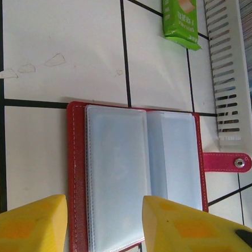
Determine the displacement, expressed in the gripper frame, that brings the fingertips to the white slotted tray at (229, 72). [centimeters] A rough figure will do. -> Right by 15cm, up by 1cm, forward by 19cm
